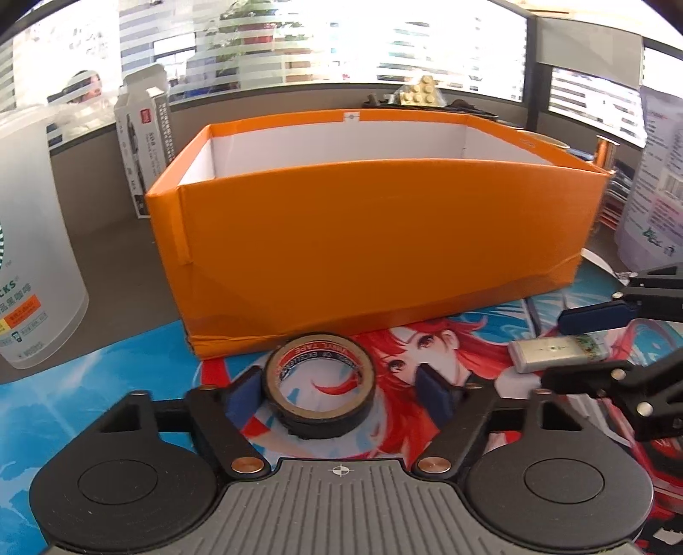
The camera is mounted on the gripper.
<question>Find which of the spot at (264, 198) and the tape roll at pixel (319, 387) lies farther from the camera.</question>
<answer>The tape roll at pixel (319, 387)</answer>
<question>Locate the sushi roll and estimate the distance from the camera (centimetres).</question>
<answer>Not in the image</answer>
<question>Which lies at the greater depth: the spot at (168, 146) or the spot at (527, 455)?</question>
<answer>The spot at (168, 146)</answer>
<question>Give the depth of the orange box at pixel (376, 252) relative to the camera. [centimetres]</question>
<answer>Around 15.0 centimeters</answer>
